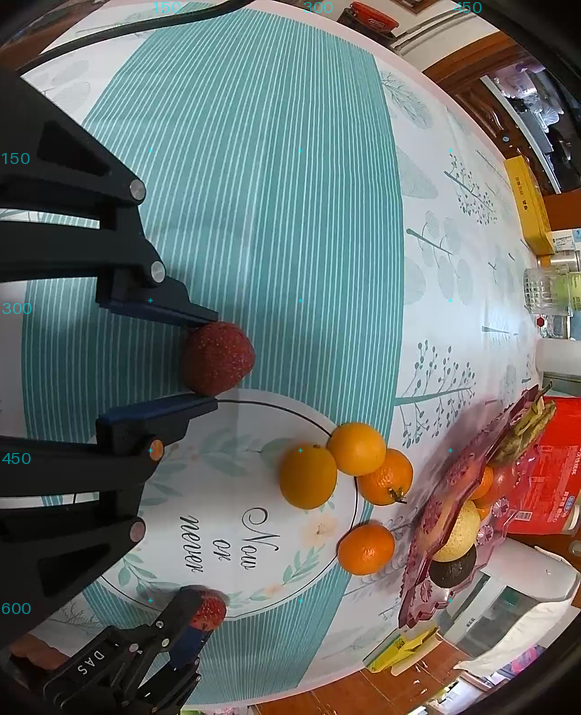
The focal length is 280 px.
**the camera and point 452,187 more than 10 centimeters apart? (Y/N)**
Y

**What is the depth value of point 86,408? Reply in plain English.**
11.0 centimeters or so.

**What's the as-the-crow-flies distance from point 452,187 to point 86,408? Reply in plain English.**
Around 35.1 centimeters, point to point.

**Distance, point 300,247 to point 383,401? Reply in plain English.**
Looks like 11.3 centimeters.

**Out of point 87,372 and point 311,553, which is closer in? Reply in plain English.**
Point 87,372.

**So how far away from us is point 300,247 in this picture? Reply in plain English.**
It's 14.5 centimeters away.

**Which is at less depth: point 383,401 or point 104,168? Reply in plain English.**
Point 104,168, it seems.

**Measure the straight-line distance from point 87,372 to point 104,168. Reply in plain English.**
Approximately 9.4 centimeters.

